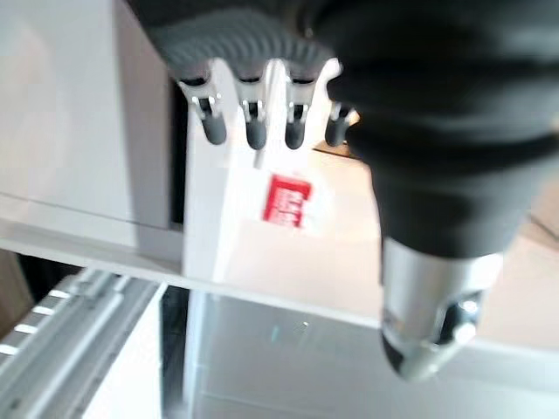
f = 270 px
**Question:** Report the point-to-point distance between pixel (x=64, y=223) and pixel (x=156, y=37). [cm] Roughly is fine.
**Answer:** 39 centimeters

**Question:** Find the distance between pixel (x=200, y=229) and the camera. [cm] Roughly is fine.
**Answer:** 32 centimeters

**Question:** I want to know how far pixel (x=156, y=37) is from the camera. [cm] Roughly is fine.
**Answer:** 7 centimeters

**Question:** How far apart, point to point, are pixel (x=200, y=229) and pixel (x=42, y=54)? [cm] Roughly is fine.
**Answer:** 23 centimeters

